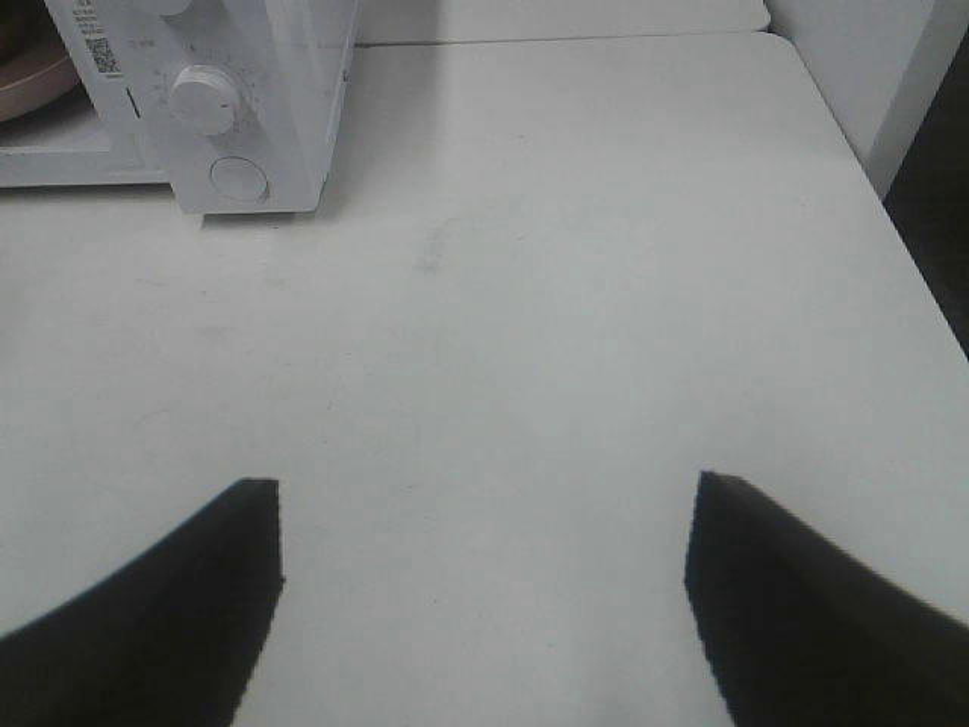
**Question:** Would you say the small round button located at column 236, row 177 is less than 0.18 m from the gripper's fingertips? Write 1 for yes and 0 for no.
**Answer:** 0

